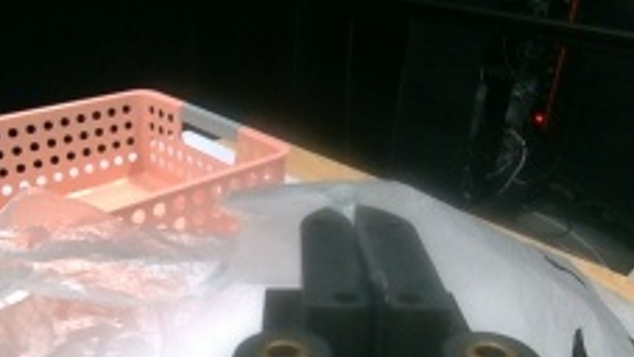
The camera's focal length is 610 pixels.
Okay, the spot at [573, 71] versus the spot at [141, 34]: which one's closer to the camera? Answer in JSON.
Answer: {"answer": "spot at [141, 34]"}
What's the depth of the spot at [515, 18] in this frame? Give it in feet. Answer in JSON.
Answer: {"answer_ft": 3.7}
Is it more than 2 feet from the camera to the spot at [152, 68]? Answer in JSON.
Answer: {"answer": true}
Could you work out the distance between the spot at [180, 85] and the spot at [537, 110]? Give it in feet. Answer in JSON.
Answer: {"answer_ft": 3.8}
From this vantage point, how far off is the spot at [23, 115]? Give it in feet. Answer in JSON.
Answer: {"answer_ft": 1.6}
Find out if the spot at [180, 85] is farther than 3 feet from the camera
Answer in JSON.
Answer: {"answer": true}
